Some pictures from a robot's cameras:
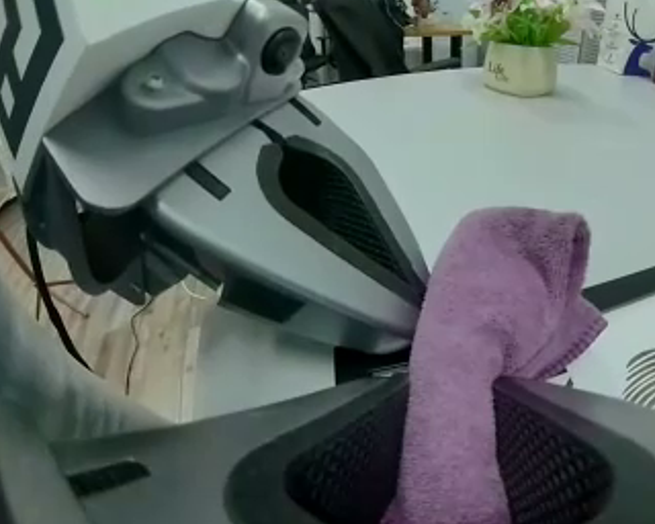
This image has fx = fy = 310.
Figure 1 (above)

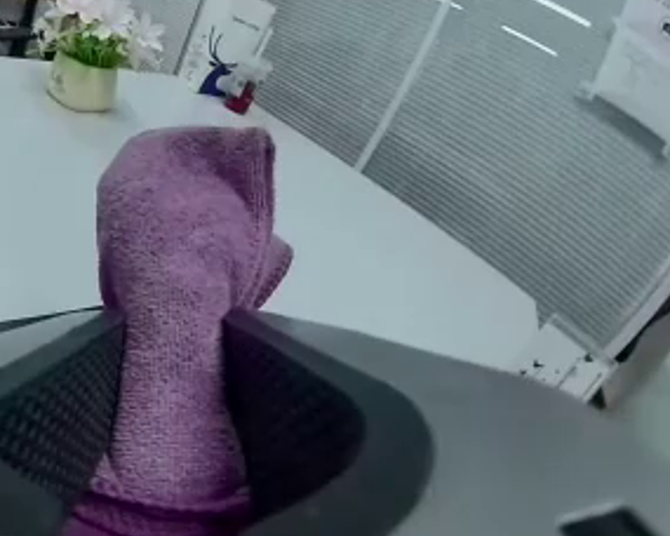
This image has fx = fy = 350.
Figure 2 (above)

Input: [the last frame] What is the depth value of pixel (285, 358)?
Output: Estimated at 9.3 centimeters.
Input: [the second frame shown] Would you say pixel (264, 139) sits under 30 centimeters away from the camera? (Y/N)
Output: Y
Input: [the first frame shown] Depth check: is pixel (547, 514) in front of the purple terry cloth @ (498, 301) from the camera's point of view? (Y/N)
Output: Y
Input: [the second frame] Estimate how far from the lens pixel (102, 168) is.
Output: About 35.0 centimeters.
